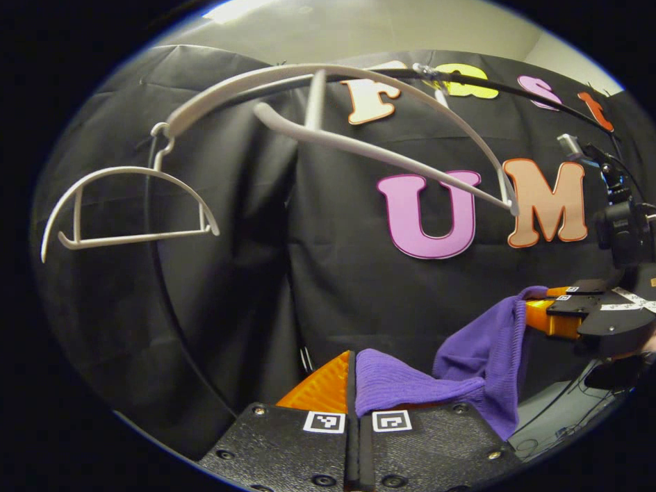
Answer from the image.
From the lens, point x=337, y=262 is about 68.9 centimetres away.
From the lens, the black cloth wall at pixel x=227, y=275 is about 52.8 centimetres away.
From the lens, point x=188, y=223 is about 45.3 centimetres away.
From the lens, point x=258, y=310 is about 58.8 centimetres away.
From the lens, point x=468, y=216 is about 49.4 centimetres away.
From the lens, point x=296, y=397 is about 8.1 centimetres away.
